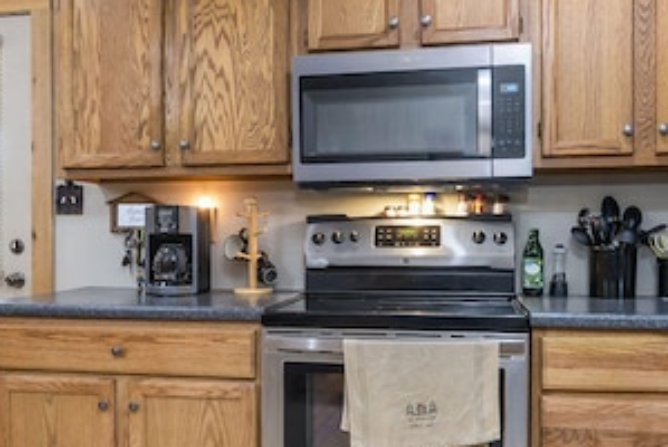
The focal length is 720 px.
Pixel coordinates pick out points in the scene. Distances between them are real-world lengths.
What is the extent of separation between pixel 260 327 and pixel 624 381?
104 cm

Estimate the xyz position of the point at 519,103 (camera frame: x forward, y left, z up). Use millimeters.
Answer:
(2319, -587, 375)

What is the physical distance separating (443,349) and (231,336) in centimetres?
65

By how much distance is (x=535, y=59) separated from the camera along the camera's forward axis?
2.38m

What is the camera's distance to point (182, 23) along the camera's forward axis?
2.58m

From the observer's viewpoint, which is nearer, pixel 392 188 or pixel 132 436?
pixel 132 436

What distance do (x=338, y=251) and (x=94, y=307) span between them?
889 millimetres

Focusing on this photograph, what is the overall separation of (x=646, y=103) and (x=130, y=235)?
1977 millimetres

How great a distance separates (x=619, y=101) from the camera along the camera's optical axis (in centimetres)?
234

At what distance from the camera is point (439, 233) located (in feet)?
8.42

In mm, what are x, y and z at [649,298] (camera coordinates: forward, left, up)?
(2553, -1108, -268)

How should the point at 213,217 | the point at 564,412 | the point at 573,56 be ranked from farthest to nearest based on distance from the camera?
the point at 213,217
the point at 573,56
the point at 564,412

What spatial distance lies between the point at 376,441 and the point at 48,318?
1.12 m

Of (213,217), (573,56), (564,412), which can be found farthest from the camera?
(213,217)

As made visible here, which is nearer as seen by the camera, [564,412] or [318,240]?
[564,412]

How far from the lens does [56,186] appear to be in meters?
2.99

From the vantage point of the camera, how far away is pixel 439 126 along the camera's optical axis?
7.74ft

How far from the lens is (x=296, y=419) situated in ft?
6.87

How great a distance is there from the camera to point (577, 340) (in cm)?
201

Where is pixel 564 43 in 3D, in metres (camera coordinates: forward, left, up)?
(2.37, -0.74, 0.57)

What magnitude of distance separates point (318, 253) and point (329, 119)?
51cm

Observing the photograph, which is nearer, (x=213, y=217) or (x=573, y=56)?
(x=573, y=56)

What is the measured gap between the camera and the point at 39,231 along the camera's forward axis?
9.78 feet
